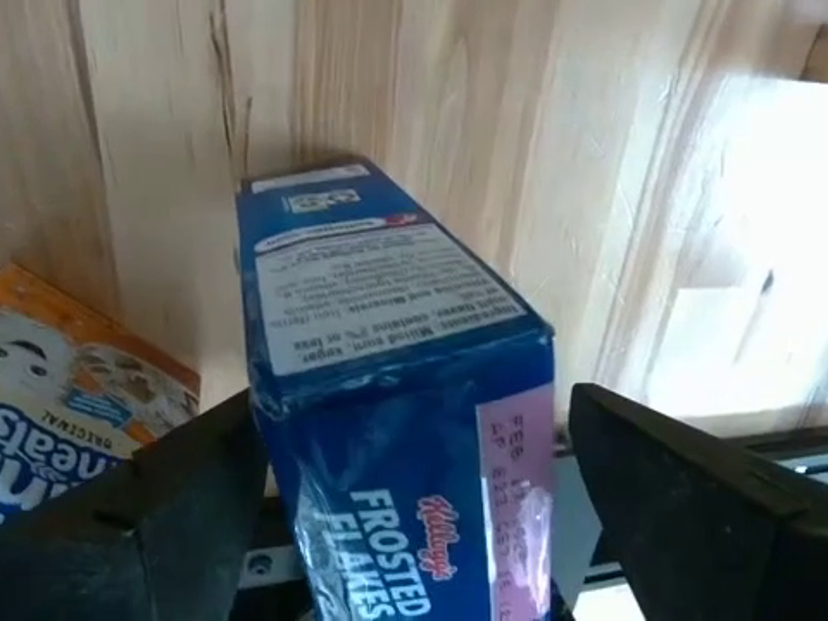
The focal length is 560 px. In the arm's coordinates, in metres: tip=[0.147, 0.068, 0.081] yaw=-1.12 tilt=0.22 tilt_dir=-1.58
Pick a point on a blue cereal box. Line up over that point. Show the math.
Blue cereal box: pixel (401, 345)
Spot straight below the gripper: (429, 406)
Offset right in the image ≈ -0.012 m
Offset up in the image ≈ 0.026 m
Image right, in the arm's axes = (cos(yaw), sin(yaw)) = (cos(-1.12), sin(-1.12)) = (0.436, -0.900)
Image up, in the arm's axes = (-sin(yaw), cos(yaw)) = (0.900, 0.436)
Move = offset right · image right + offset up · image up = -0.012 · (0.436, -0.900) + 0.026 · (0.900, 0.436) = (0.018, 0.022) m
New position = tip + move = (0.147, 0.068) + (0.018, 0.022) = (0.165, 0.090) m
Distance to move = √(0.018² + 0.022²) = 0.028 m
Lined up already (within 0.02 m)? 0.028 ≥ 0.02, so no
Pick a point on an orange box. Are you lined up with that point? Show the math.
Orange box: pixel (28, 399)
Spot straight below the gripper: (429, 406)
Offset right in the image ≈ -0.088 m
Offset up in the image ≈ -0.014 m
Image right, in the arm's axes = (cos(yaw), sin(yaw)) = (cos(-1.12), sin(-1.12)) = (0.436, -0.900)
Image up, in the arm's axes = (-sin(yaw), cos(yaw)) = (0.900, 0.436)
Move = offset right · image right + offset up · image up = -0.088 · (0.436, -0.900) + (-0.014) · (0.900, 0.436) = (-0.051, 0.073) m
New position = tip + move = (0.147, 0.068) + (-0.051, 0.073) = (0.096, 0.141) m
Distance to move = √((-0.051)² + 0.073²) = 0.089 m
Lined up (within 0.02 m)? 0.089 ≥ 0.02, so no
